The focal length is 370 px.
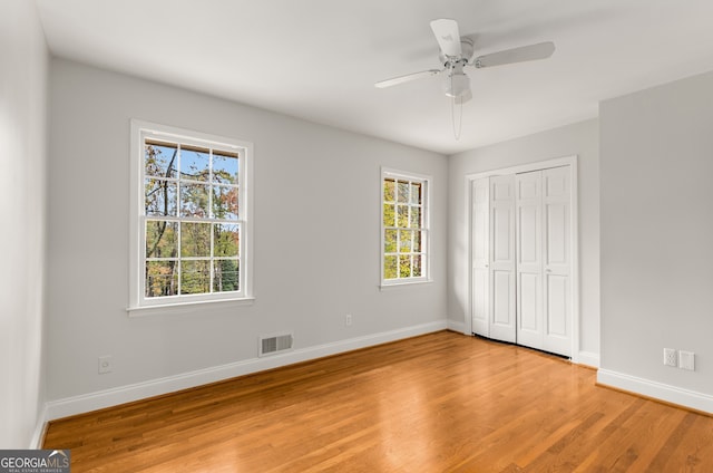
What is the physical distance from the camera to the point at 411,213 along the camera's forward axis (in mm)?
5379

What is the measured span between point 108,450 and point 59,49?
277 cm

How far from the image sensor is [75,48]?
8.55 feet

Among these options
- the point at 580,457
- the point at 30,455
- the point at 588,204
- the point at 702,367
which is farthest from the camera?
the point at 588,204

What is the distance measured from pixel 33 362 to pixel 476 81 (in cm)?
374

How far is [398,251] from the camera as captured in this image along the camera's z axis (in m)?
5.18

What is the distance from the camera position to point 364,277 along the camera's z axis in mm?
4668

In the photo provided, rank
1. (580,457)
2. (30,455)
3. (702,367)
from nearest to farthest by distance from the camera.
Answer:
(30,455) < (580,457) < (702,367)

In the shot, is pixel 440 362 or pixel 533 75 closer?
pixel 533 75

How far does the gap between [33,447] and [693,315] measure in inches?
189

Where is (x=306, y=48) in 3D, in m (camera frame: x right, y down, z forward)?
(-0.35, -1.34, 2.60)

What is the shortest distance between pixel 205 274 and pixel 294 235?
1.00 metres

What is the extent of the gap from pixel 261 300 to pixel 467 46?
2.90m

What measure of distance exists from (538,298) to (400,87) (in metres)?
3.09

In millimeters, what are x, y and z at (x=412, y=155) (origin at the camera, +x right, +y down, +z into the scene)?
(808, -1159, 5246)

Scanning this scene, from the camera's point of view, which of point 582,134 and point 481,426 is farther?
point 582,134

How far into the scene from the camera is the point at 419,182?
17.9 feet

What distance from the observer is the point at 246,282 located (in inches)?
145

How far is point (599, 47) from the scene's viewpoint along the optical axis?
2557 mm

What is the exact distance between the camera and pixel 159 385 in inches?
123

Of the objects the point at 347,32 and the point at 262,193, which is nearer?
the point at 347,32

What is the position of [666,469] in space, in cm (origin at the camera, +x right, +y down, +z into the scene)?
(185, 139, 218)

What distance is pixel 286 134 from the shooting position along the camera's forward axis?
3971mm
